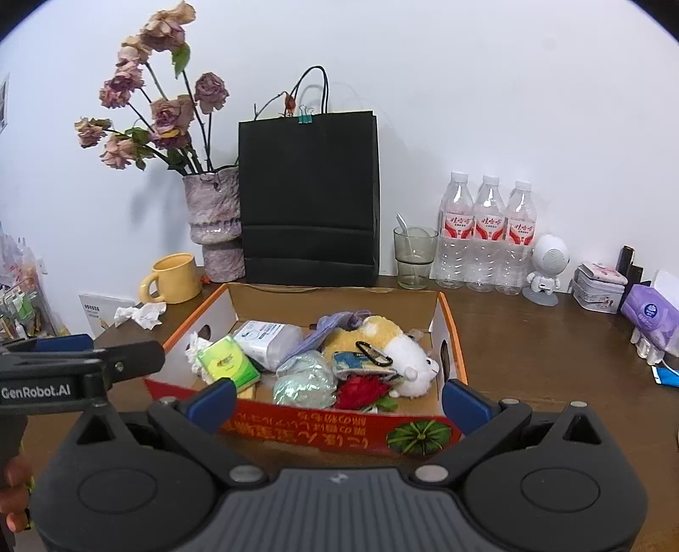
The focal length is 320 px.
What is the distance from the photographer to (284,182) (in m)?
0.523

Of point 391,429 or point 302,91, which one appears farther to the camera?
point 302,91

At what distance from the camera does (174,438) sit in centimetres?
6.4

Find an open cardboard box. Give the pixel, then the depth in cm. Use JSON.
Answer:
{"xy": [448, 327], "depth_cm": 36.4}

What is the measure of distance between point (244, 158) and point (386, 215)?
0.994 feet

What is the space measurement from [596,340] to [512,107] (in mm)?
458

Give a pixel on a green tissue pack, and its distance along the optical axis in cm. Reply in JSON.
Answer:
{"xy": [228, 361], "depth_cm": 35.1}

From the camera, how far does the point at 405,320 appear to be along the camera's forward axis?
46.3 cm

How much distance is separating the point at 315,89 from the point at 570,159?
53.3cm

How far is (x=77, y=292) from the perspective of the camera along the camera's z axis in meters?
1.030

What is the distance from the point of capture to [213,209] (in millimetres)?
568

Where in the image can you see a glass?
(413, 257)

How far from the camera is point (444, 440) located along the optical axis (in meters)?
0.257

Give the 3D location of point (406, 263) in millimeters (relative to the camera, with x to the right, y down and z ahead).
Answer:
(126, -80, 582)

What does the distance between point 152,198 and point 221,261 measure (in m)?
0.350

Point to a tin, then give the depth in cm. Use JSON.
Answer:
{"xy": [599, 286], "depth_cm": 48.5}

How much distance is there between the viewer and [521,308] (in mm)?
531

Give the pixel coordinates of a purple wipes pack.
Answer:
(649,316)

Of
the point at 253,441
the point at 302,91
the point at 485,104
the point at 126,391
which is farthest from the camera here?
the point at 302,91

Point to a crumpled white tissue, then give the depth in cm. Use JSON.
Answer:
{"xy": [141, 314], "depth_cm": 51.8}

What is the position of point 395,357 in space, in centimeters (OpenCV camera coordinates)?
(6.3, 5.9, 35.2)

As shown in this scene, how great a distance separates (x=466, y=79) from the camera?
44.4cm

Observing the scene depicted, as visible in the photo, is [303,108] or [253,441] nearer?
[253,441]
